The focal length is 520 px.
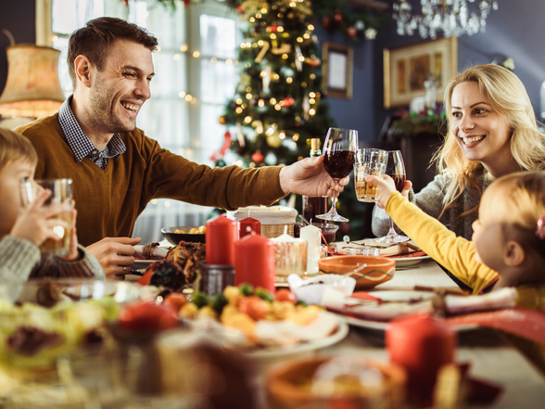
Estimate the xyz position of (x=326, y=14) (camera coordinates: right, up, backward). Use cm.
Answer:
(63, 221, -601)

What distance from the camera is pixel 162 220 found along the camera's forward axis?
4.93 metres

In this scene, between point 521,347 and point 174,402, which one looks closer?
point 174,402

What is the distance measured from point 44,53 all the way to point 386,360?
3345mm

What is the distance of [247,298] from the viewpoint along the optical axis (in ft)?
2.98

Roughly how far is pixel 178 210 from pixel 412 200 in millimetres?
3336

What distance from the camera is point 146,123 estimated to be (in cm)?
482

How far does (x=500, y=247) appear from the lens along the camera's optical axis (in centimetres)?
112

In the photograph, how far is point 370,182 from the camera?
1.64 metres

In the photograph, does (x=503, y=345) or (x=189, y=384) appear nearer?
(x=189, y=384)

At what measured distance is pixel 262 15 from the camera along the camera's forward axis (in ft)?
15.6

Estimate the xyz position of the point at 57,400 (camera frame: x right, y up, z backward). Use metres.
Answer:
(-0.25, -0.23, -0.60)

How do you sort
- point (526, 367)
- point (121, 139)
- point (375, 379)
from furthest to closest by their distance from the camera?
point (121, 139)
point (526, 367)
point (375, 379)

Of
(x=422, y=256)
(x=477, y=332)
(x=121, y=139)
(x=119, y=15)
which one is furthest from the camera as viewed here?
(x=119, y=15)

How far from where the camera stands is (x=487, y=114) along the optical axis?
2134mm

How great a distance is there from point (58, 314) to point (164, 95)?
449 centimetres

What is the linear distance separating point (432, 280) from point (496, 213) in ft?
1.19

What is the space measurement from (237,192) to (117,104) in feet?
1.93

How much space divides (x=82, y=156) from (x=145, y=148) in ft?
1.16

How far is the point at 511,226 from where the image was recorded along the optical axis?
1118mm

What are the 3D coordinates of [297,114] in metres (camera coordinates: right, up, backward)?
(0.24, 0.86, -4.93)

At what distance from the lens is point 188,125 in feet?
16.6

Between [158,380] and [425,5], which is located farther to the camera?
[425,5]
